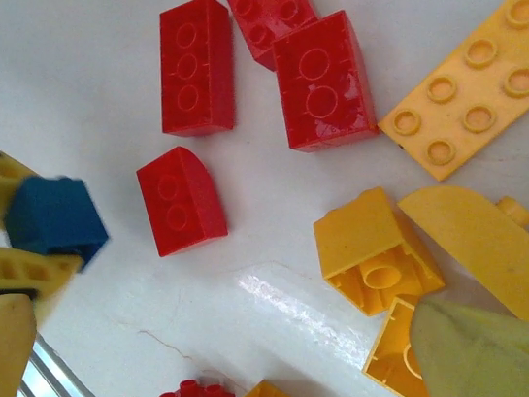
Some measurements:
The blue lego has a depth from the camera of one hundred seventy-one millimetres.
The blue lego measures forty-seven millimetres across.
